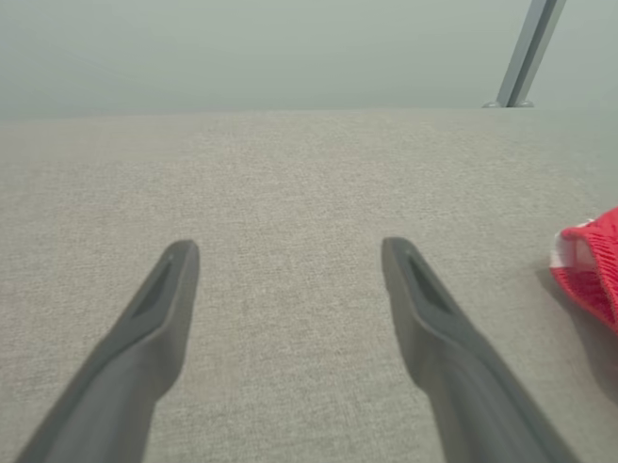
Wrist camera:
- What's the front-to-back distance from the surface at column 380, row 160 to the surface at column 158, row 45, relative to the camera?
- 23.4 cm
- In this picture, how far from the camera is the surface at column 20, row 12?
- 49.9 cm
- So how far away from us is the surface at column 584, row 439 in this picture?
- 19.0 cm
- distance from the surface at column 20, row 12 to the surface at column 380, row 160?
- 46.4 cm
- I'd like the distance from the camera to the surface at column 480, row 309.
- 23.1 cm
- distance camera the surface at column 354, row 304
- 22.4 cm
